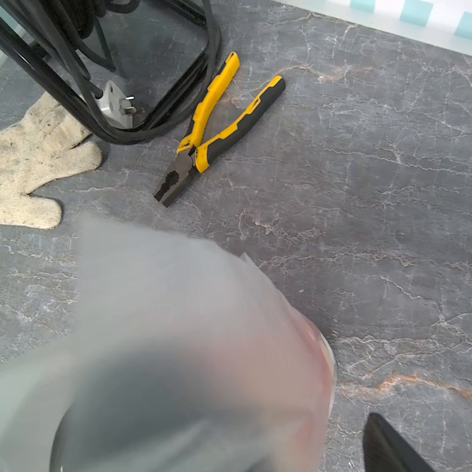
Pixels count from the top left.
What's the remaining forward stroke to the knitted glove at x=28, y=156?
(a) 0.157 m
(b) 0.078 m
(c) 0.626 m
(d) 0.313 m
Answer: d
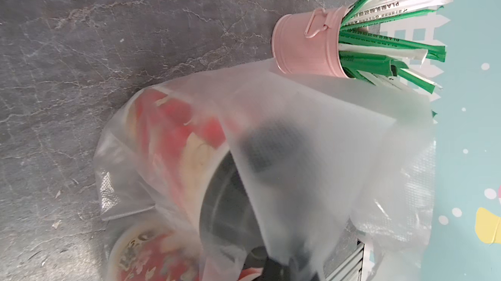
What's the remaining forward stroke to the pink straw pot at x=306, y=32?
(a) 0.535 m
(b) 0.284 m
(c) 0.080 m
(d) 0.151 m
Answer: b
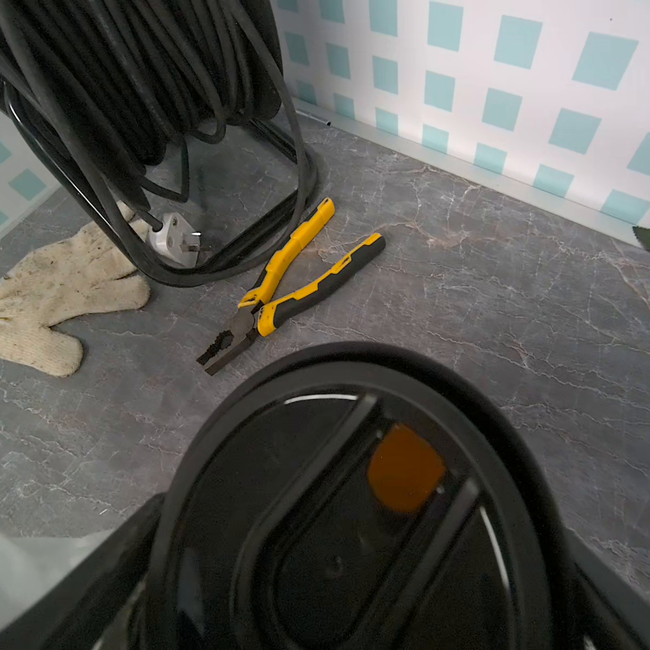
What's the remaining forward stroke to the knitted glove at x=63, y=283?
(a) 0.264 m
(b) 0.391 m
Answer: a
